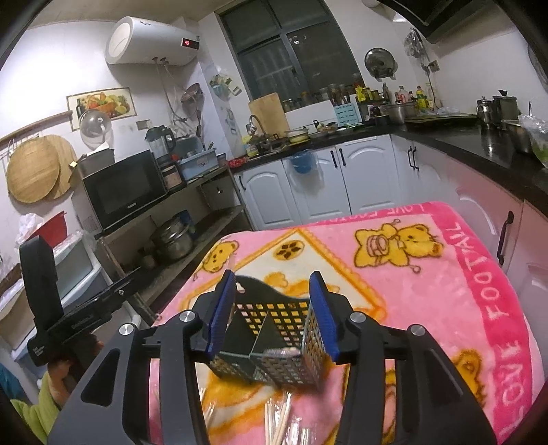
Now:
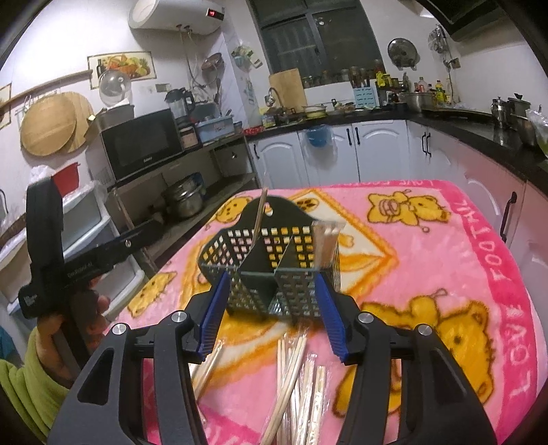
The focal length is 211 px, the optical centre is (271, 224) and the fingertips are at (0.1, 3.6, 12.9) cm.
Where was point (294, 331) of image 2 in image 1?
[280, 395]
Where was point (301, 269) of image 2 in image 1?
[277, 351]
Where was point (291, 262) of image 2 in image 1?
[271, 331]
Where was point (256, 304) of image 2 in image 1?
[240, 372]
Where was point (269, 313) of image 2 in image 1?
[255, 379]
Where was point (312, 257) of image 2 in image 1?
[291, 327]
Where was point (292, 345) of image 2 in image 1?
[278, 410]
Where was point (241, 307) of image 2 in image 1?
[228, 373]
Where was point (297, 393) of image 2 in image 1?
out of view
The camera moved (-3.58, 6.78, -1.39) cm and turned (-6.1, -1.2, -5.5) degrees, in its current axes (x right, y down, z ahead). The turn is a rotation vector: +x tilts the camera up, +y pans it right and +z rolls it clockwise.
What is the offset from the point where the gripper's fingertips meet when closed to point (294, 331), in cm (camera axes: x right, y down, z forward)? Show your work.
Match in image 1: (280, 395)
Lens distortion: too large to triangulate
Estimated depth ≈ 26.0 cm
Right of the camera ≈ 3.1 cm
Down from the camera ≈ 14.5 cm
Offset = (right, down, depth) - fingertips = (3.1, 14.5, 26.0) - (0.1, 3.6, 12.9) = (3.0, 10.9, 13.1) cm
Would closing now pinch that exact spot? no
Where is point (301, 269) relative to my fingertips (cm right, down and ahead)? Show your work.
Match in image 1: (277, 351)
Lens distortion: too large to triangulate
Estimated depth ≈ 21.4 cm
Right of the camera = (x - centre x) × depth / focal length = (301 - 271) × 21.4 / 211 = 3.0 cm
Down from the camera = (y - centre y) × depth / focal length = (269 - 224) × 21.4 / 211 = 4.6 cm
Offset = (right, down, depth) - fingertips = (3.0, 4.6, 21.4) - (0.1, 3.6, 12.9) = (2.9, 1.0, 8.5) cm
Would closing now pinch that exact spot? no
